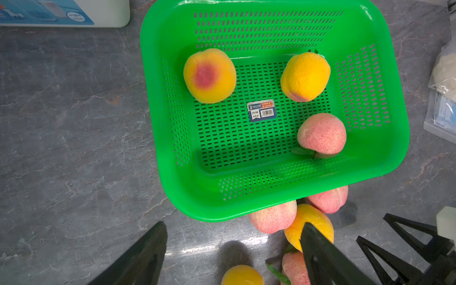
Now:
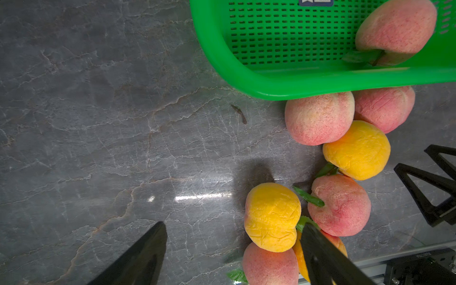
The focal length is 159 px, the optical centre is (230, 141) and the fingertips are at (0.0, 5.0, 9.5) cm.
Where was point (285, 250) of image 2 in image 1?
out of view
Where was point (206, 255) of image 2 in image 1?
out of view
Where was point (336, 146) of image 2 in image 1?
[290, 230]
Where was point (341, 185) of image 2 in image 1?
[300, 265]
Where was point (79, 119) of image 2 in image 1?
[86, 228]
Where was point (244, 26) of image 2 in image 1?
[210, 142]
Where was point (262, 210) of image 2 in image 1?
out of view
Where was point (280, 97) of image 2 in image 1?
[227, 218]
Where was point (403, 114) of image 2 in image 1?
[339, 200]
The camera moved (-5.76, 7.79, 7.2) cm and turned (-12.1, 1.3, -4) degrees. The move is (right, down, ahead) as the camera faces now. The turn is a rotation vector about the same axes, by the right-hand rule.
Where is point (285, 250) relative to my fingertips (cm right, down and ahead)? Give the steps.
Same point in image 1: out of view, so can't triangulate
Estimated depth ≈ 18.6 cm
Right of the camera ≈ 6.3 cm
Down from the camera ≈ 12.0 cm
From the fingertips = (right, down, depth) - fingertips = (6.3, 12.0, 18.6) - (0.0, 5.0, 9.5) = (6.3, 7.0, 9.1) cm
If I closed now, would that point be between the fingertips? no
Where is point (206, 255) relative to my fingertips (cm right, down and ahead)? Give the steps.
Same point in image 1: out of view, so can't triangulate
Estimated depth ≈ 24.3 cm
Right of the camera ≈ -3.8 cm
Down from the camera ≈ 16.4 cm
From the fingertips = (right, down, depth) - fingertips = (-3.8, 16.4, 24.3) - (0.0, 5.0, 9.5) = (-3.8, 11.4, 14.8) cm
If I closed now, would that point be between the fingertips? no
